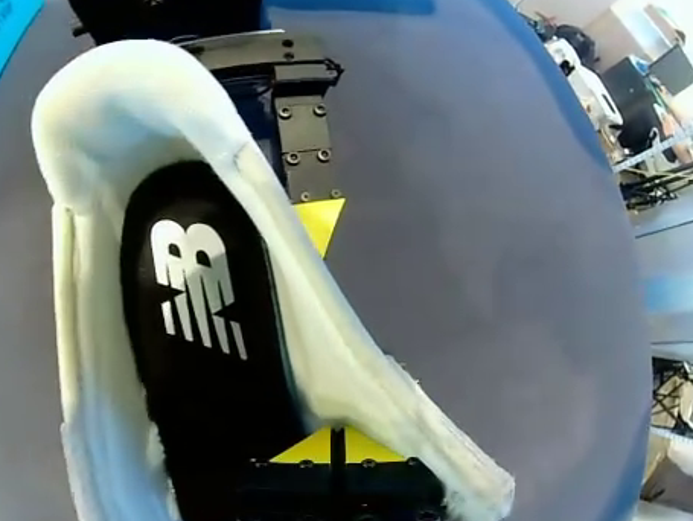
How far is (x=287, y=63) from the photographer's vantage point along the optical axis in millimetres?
108

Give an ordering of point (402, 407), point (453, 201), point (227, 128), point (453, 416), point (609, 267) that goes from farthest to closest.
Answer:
point (609, 267)
point (453, 201)
point (453, 416)
point (402, 407)
point (227, 128)

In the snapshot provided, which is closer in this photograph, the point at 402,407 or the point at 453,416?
the point at 402,407

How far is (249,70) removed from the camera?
0.107 meters

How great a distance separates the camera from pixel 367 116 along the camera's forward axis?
193 mm

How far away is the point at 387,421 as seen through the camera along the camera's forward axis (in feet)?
0.292

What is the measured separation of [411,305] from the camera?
0.559ft

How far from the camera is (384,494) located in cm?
6.6

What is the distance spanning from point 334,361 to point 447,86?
0.745ft

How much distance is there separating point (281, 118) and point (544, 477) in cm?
28.1

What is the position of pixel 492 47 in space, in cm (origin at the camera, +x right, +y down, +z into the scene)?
(14.9, -22.7, 25.6)

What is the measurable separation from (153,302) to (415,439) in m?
0.103

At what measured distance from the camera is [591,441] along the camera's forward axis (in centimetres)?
18.4

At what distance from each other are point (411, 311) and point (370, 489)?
0.361 feet

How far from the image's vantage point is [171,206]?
111 mm

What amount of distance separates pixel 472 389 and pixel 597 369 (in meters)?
0.143

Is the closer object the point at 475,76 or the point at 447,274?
the point at 447,274

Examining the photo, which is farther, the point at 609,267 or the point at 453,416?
the point at 609,267

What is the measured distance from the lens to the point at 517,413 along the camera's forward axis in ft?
0.563

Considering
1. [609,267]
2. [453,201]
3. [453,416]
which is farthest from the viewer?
[609,267]

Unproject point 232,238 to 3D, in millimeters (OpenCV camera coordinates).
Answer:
(-42, -9, 115)

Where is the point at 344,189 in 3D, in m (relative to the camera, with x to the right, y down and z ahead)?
(-0.001, -0.040, 0.176)

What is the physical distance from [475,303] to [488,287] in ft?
0.048
